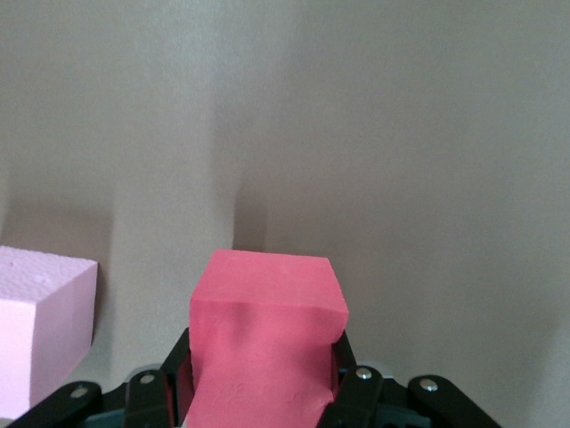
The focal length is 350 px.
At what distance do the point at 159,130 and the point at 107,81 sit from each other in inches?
1.47

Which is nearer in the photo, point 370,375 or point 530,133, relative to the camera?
point 370,375

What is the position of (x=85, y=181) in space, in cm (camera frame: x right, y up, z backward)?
(-11.6, 2.0, -19.8)

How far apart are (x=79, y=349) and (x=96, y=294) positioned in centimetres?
3.2

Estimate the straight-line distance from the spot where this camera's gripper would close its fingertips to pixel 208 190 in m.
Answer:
0.091

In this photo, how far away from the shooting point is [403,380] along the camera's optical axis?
0.241m

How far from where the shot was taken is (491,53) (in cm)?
19.5

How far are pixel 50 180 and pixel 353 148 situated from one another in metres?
0.177

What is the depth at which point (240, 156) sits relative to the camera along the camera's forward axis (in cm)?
20.0

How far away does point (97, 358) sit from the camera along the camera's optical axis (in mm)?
219

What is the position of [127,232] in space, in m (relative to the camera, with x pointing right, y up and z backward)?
(-0.095, -0.010, -0.205)

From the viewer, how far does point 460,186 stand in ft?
0.699

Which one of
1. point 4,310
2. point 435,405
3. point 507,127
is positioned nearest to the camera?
point 435,405

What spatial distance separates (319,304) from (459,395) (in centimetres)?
5.1

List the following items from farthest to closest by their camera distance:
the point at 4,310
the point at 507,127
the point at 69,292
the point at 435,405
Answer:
the point at 507,127 → the point at 69,292 → the point at 4,310 → the point at 435,405

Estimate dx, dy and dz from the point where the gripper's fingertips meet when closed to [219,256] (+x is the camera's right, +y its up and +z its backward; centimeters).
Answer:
(-2.2, 4.0, -0.3)

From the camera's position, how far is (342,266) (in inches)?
8.68

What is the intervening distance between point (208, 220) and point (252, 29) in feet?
0.359

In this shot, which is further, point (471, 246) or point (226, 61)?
point (471, 246)

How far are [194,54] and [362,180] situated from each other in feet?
0.390

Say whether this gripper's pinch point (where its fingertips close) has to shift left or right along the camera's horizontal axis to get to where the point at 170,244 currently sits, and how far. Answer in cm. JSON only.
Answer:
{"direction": "left", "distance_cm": 6.0}

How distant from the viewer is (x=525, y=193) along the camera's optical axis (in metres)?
0.216

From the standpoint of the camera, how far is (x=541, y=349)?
0.800 feet

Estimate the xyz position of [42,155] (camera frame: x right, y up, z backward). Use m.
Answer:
(-0.139, 0.034, -0.194)

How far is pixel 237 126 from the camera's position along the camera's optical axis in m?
0.196

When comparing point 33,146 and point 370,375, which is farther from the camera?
point 33,146

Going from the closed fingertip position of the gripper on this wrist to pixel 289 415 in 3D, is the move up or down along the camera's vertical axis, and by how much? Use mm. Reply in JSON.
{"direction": "down", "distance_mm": 19}
